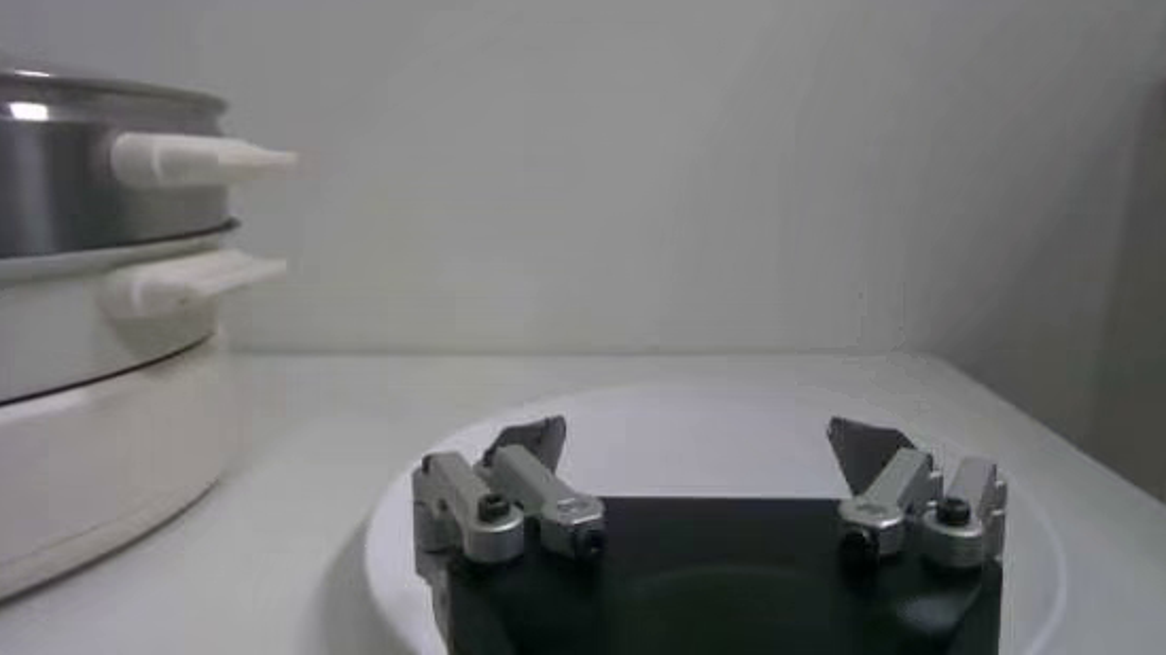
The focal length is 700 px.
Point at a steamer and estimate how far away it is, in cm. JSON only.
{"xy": [96, 342], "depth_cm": 31.5}
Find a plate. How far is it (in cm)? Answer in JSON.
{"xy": [702, 448], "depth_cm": 44.6}
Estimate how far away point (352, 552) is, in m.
0.340
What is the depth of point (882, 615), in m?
0.124
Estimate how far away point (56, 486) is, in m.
0.303
